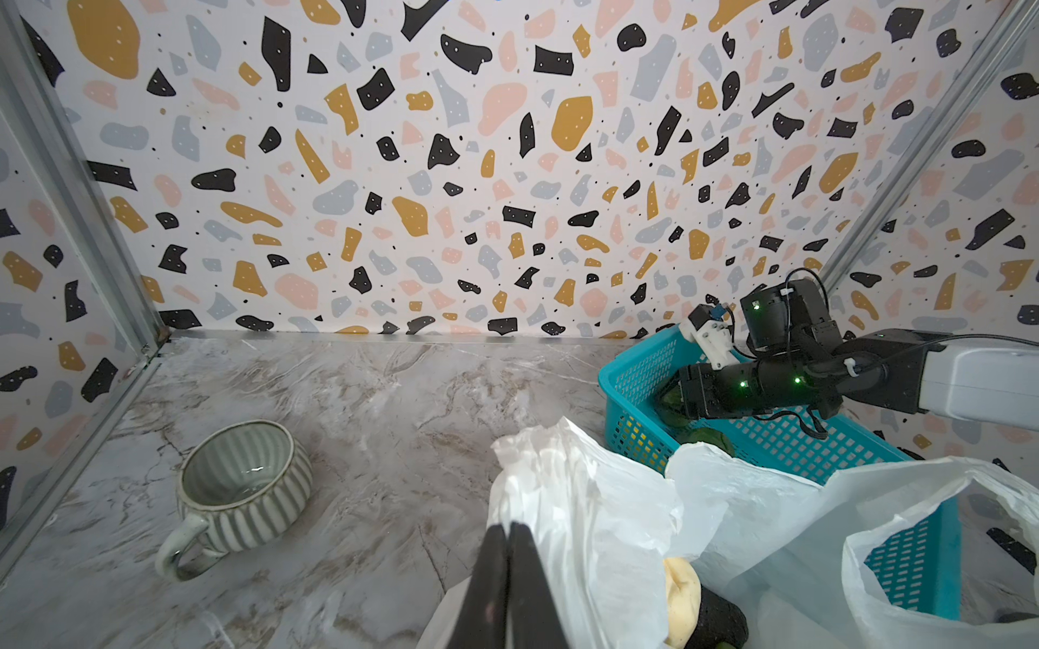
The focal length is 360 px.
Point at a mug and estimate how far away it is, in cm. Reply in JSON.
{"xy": [247, 476], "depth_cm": 36.7}
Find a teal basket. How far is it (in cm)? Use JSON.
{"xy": [914, 564], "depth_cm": 36.5}
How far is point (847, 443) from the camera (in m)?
0.467
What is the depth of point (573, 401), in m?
0.567
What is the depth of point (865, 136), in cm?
60.6
